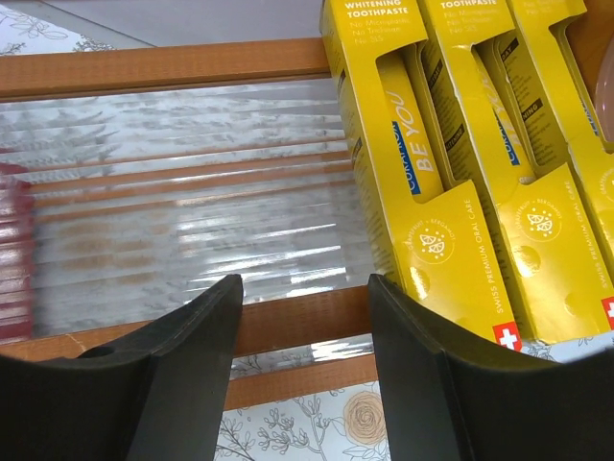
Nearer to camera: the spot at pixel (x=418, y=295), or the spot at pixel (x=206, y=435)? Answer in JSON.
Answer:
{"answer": "spot at pixel (x=206, y=435)"}
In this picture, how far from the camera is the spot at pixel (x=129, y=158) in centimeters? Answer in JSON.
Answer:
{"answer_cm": 32.0}
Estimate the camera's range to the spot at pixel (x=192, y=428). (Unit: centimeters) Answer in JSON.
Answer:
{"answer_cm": 8.8}
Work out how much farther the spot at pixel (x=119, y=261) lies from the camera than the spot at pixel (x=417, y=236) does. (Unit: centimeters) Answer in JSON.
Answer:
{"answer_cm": 16.9}
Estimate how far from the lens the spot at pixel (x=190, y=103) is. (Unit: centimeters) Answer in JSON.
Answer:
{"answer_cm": 33.9}
